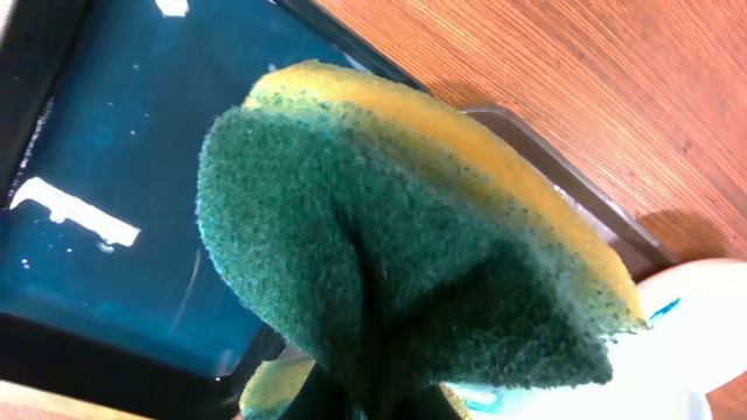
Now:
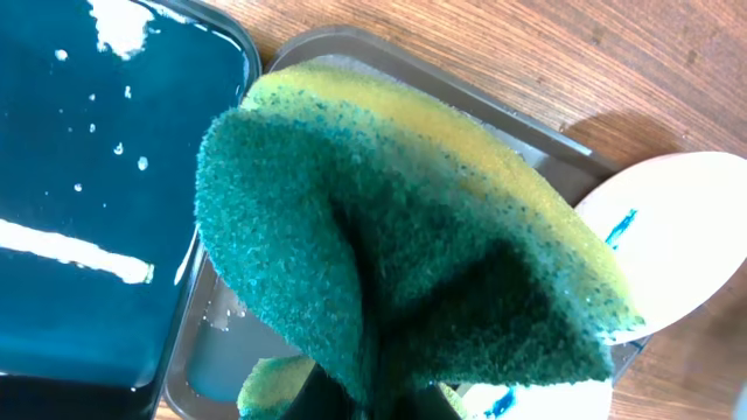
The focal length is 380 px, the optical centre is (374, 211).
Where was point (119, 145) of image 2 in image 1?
hidden
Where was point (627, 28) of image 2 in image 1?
[711, 145]
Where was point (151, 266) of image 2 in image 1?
hidden
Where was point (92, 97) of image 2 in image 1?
hidden
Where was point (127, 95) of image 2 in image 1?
hidden
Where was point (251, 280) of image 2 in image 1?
on the gripper
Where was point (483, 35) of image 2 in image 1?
[597, 129]
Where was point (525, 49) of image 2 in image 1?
[626, 147]
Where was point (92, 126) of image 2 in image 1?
hidden
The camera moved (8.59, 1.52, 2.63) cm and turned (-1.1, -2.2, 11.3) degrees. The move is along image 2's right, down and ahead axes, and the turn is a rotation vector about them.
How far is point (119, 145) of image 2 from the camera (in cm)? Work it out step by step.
In image 1: hidden, so can't triangulate
Depth by eye ≈ 21.1 cm
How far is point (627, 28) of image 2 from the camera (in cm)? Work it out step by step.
In image 1: (711, 145)
Lens distortion: small
Corrected for the turn = (711, 145) rotated by (1.1, 2.2, -11.3) degrees = (719, 66)
Disparity in x = 719 − 627 = 92 px
Pixels from centre = 719 − 374 = 345 px
Depth = (focal length × move right − pixels from centre × move ahead) ÷ disparity = (380 × 8.59 − 345 × 2.63) ÷ 92 = (3264.2 − 907.35) ÷ 92 = 2356.85 ÷ 92 = 25.6 cm
